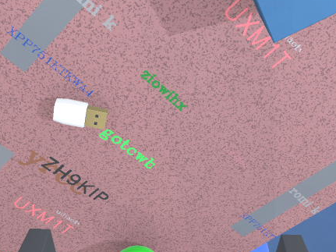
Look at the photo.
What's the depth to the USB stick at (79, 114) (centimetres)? 23.4 cm.
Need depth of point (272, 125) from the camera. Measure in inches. 9.8 in.
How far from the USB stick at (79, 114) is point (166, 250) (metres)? 0.142 m.
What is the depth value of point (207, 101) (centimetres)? 24.0 cm.
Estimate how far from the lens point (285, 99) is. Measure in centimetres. 23.9 cm.
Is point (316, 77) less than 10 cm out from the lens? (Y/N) N.
